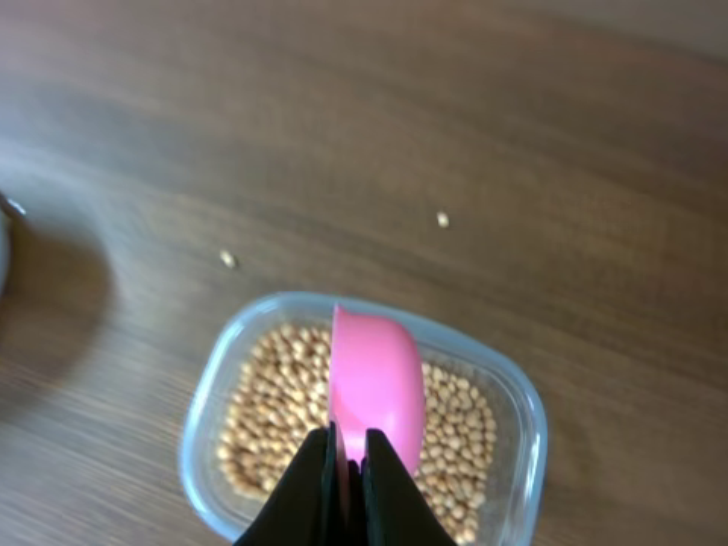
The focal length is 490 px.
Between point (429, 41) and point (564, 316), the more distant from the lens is point (429, 41).
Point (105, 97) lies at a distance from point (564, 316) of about 35.4 cm.
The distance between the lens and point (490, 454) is 25.5 cm.
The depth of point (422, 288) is 31.8 cm.
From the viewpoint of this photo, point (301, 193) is 33.4 cm away.
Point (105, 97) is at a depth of 35.0 cm.
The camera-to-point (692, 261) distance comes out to 33.4 cm.
